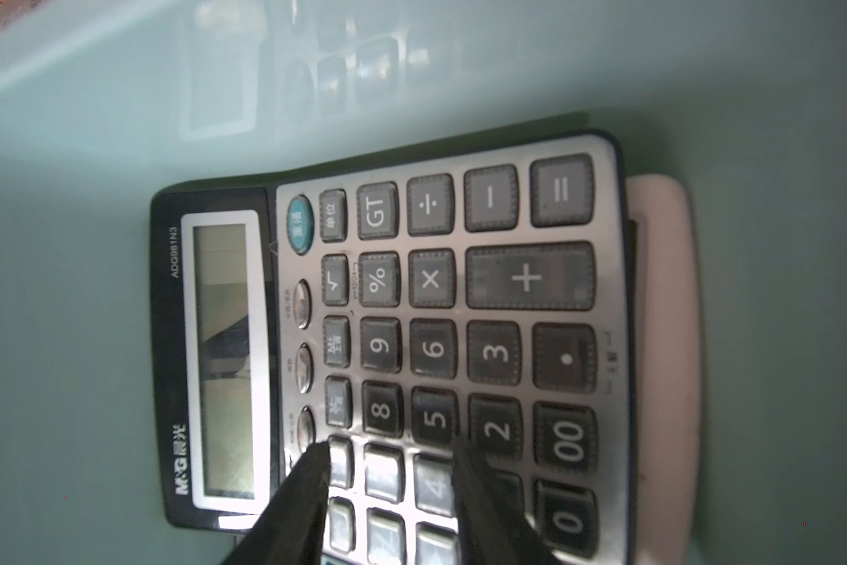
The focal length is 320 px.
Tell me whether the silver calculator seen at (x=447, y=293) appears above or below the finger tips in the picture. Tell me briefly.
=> In the picture, the silver calculator seen at (x=447, y=293) is above the finger tips.
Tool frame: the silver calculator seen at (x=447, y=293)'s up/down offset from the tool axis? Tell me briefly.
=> Roughly 40 millimeters up.
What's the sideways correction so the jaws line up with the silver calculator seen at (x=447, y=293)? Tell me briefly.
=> Estimate: 16 millimeters to the right.
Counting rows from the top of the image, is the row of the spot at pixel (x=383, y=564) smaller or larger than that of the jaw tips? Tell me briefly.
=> The row number is larger for the spot at pixel (x=383, y=564).
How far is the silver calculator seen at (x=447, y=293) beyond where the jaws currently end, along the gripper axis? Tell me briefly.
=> 24 millimeters along the approach axis.
